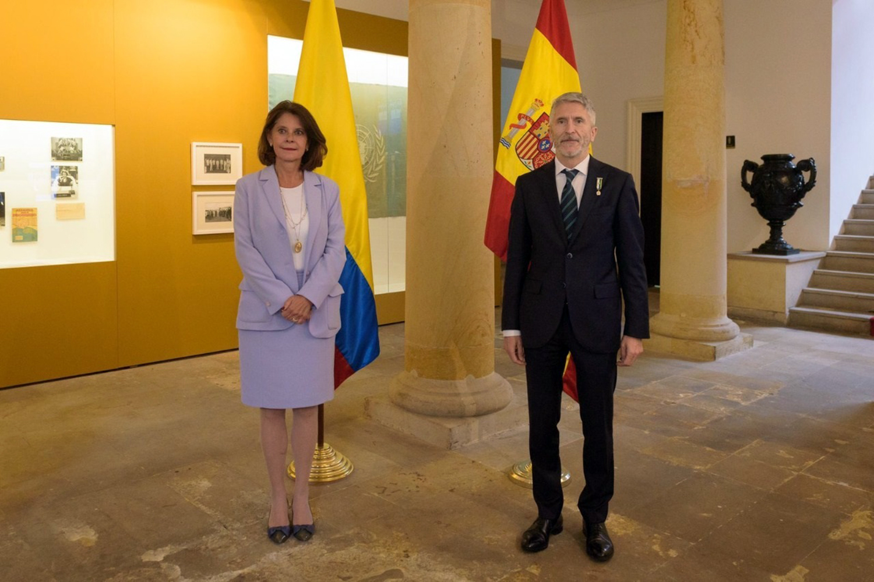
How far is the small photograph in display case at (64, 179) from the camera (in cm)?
610.9
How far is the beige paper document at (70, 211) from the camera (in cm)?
617.2
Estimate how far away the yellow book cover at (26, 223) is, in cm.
593.0
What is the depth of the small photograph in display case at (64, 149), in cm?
608.6
